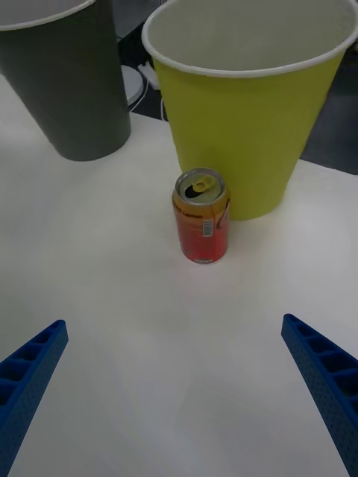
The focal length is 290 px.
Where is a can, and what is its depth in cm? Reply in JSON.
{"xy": [201, 204], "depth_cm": 29.9}
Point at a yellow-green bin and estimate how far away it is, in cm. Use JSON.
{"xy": [247, 93], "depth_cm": 25.0}
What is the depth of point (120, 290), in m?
0.38
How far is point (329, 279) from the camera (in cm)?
35.7
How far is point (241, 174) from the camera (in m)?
0.35
